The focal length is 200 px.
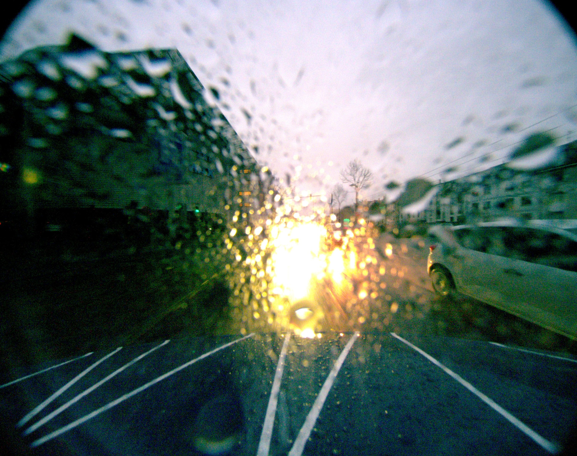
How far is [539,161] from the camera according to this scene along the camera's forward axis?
34452 mm

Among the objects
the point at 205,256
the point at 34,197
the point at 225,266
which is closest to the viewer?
the point at 225,266

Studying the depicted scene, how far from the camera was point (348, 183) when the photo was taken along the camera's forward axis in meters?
26.7

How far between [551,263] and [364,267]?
4.91 m

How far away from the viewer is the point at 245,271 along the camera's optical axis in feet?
25.6

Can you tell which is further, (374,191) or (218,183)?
(218,183)

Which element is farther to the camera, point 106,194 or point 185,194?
point 185,194

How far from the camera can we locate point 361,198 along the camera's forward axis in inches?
960

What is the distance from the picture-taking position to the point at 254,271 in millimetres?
7580

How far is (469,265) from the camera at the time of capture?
3.37m

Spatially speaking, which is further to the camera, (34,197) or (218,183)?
(218,183)

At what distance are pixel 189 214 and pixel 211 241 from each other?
48.4 ft

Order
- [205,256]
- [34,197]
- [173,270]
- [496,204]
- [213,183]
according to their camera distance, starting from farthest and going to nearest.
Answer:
1. [496,204]
2. [213,183]
3. [34,197]
4. [205,256]
5. [173,270]

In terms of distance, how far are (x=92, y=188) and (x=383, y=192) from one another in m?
34.4

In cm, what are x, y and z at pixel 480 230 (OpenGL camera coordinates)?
(3045, 4, -3230)

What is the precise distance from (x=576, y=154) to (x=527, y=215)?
1024 cm

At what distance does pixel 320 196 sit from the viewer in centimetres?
3026

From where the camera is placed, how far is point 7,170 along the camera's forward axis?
3118 centimetres

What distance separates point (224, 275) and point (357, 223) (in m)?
22.9

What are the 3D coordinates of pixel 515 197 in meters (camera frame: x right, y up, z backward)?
(41.38, 5.99, -37.09)

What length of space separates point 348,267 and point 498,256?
16.1 ft

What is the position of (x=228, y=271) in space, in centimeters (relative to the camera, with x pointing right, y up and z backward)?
(-233, -159, -771)

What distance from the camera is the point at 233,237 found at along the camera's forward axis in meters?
25.6
